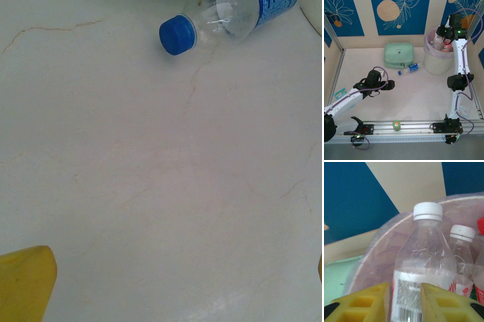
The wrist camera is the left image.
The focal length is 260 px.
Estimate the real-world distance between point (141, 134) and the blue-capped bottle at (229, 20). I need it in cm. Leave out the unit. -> 14.8
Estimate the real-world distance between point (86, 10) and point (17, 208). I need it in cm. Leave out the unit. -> 18.6
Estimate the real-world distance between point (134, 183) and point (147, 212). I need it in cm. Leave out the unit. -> 2.8
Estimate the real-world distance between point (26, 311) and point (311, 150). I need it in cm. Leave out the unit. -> 32.0
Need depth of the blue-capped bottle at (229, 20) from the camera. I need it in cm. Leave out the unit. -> 26.3
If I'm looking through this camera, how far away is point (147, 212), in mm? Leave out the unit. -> 230
